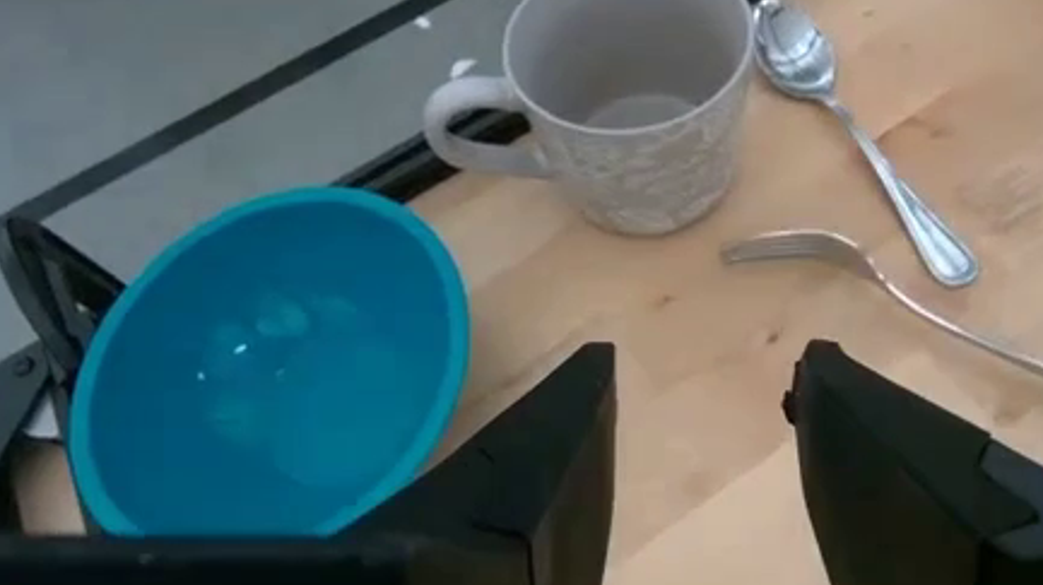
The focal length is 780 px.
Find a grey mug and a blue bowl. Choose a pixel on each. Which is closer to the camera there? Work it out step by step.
Grey mug: pixel (627, 66), depth: about 38.0 cm
Blue bowl: pixel (268, 379), depth: about 34.2 cm
Comparison: 34.2 < 38.0
Closer to the camera: blue bowl
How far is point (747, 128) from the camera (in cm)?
40.1
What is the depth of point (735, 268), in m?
0.364
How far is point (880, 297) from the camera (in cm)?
34.9
